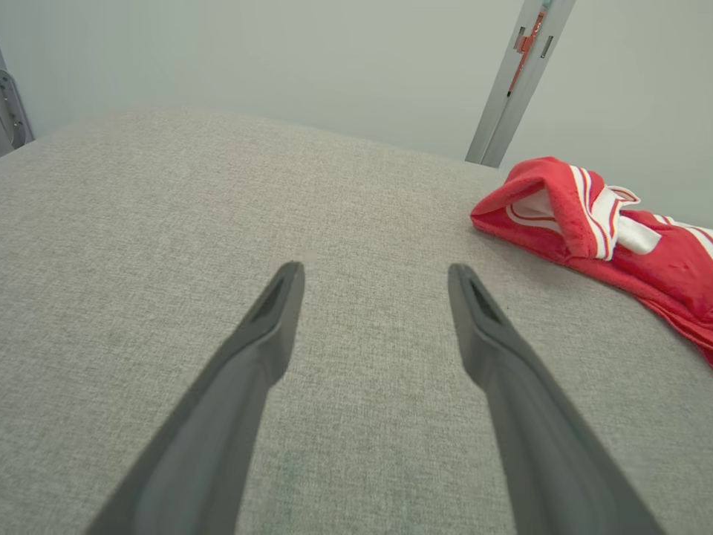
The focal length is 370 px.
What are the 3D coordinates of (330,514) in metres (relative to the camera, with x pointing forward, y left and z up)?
(0.146, 0.010, -0.098)

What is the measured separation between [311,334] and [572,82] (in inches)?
27.26

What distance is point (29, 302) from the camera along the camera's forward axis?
18.6 centimetres

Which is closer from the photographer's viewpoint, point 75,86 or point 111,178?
point 111,178

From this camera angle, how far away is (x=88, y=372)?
0.166 metres

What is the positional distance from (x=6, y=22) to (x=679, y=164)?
52.62 inches

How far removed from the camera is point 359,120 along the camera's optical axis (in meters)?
0.701

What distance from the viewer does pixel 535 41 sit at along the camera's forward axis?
1.930ft

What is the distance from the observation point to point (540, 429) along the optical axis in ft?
0.193

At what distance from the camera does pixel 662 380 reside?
214mm

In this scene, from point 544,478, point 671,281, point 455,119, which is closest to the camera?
point 544,478

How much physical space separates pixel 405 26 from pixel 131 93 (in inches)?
21.51

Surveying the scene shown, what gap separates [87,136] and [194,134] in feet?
0.309

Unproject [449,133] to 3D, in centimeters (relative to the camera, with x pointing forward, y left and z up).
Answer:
(70.0, -18.3, 26.4)

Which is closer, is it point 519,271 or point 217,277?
point 217,277

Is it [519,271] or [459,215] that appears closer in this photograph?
[519,271]

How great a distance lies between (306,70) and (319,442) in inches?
26.12

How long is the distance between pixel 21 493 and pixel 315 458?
11.1cm

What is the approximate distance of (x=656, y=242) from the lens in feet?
0.827

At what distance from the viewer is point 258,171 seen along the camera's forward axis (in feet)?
1.019

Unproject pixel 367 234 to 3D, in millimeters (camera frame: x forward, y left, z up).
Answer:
(266, -8, 25)

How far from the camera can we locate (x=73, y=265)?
20.7cm

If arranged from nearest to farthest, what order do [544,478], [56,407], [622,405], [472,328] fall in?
[544,478], [472,328], [56,407], [622,405]
